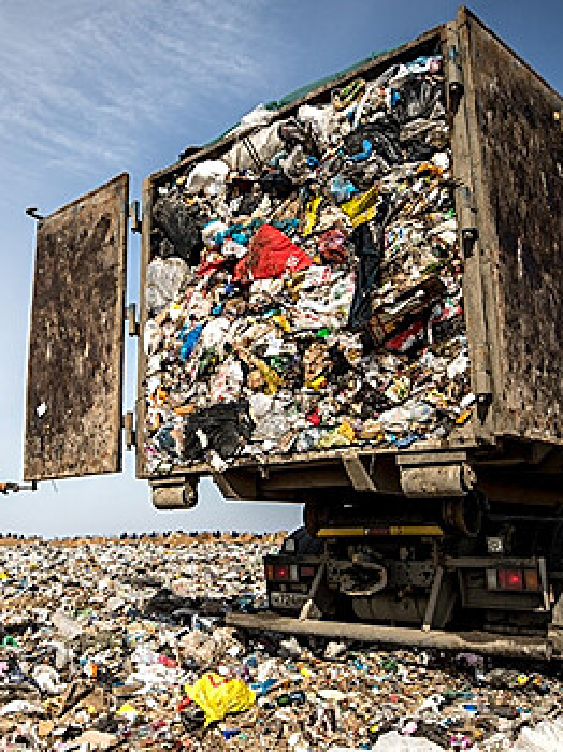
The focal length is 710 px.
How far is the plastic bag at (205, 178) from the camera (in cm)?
448.8
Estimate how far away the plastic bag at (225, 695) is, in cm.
368.4
